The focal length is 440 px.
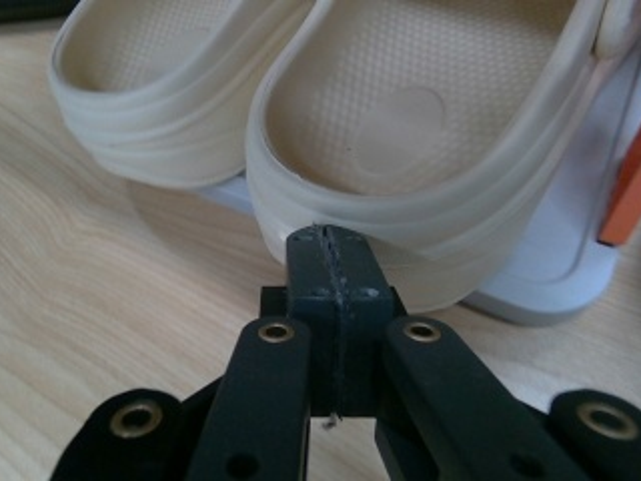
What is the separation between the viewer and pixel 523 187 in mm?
101

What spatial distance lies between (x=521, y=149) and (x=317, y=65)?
0.066 metres

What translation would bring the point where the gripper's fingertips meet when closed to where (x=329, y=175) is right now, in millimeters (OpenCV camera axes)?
(2, -25, 10)

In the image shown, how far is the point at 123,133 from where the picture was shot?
142mm

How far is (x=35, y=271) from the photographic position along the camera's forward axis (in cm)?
18.2

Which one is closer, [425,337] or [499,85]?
[425,337]

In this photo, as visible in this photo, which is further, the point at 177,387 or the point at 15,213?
the point at 15,213

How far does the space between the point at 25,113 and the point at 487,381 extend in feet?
0.903

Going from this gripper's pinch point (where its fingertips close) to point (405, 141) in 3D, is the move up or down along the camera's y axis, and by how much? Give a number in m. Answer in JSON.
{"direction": "up", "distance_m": 0.035}

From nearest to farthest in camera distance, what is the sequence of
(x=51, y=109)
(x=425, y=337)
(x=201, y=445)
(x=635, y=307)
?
1. (x=201, y=445)
2. (x=425, y=337)
3. (x=635, y=307)
4. (x=51, y=109)

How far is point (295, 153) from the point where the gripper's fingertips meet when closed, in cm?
3.3

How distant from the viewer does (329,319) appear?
0.078m

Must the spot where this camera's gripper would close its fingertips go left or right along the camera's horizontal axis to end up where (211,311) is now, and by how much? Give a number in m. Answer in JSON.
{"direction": "left", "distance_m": 0.042}

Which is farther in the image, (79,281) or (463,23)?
(79,281)

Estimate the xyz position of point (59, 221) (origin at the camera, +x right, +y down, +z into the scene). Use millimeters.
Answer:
(-122, -9, 194)

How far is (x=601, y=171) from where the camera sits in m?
0.157

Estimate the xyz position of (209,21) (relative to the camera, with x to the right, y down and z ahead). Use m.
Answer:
(-0.048, -0.095, 0.184)

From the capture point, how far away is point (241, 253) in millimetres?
173

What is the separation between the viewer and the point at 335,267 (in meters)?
0.087

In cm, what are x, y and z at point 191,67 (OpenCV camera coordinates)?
(-4.1, -5.5, 13.5)

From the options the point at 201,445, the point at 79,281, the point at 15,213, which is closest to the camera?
the point at 201,445

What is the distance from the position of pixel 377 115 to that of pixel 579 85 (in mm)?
52

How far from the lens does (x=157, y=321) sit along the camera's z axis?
164 millimetres

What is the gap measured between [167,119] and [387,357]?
10.9cm

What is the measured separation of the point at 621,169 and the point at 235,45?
13.3 cm

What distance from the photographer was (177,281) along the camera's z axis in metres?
0.171

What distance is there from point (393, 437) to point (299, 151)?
0.078 meters
